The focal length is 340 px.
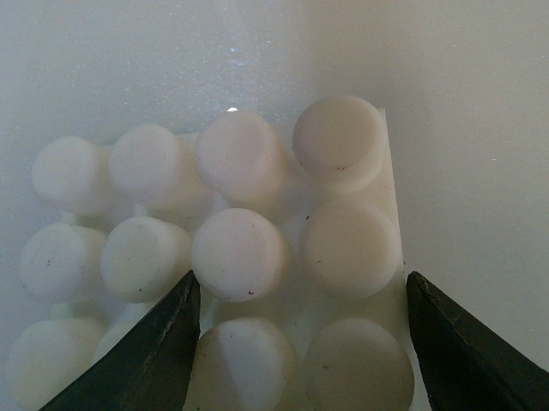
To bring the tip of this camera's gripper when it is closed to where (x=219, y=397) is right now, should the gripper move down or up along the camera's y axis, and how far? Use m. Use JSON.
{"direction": "down", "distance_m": 0.025}

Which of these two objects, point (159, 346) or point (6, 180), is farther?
point (6, 180)

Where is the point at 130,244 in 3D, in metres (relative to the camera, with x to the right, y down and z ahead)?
(-0.042, 0.010, 0.100)

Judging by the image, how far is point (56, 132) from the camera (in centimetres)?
16.0

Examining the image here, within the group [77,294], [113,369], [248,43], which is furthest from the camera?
[248,43]

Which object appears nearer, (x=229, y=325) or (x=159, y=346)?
(x=159, y=346)

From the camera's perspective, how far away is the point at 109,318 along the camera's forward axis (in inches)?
4.49

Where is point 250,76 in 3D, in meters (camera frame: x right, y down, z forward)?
(-0.010, -0.055, 0.141)

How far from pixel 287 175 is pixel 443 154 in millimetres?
57

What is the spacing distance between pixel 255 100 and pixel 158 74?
4.9 cm

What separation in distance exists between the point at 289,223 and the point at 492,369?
61 mm

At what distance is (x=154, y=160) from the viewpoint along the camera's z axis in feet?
0.34

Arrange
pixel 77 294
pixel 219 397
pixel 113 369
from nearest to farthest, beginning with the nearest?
pixel 113 369 → pixel 219 397 → pixel 77 294

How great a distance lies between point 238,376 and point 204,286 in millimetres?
24

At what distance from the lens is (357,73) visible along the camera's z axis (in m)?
0.13

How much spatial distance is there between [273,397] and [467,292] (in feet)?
0.23

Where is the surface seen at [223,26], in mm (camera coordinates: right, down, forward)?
(-23, -80, 149)

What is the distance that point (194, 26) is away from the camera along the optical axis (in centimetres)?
15.2

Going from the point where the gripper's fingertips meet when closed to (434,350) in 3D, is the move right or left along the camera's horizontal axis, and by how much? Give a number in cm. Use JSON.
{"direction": "right", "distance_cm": 3.1}

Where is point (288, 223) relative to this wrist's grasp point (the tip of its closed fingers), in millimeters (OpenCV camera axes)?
(-4, -18, 5)

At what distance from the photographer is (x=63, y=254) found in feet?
0.35

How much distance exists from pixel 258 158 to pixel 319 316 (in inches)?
1.90

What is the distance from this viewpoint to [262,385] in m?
0.08

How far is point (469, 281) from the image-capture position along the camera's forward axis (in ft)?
0.36

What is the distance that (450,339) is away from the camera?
0.07 meters

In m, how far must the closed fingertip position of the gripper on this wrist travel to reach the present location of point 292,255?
0.009
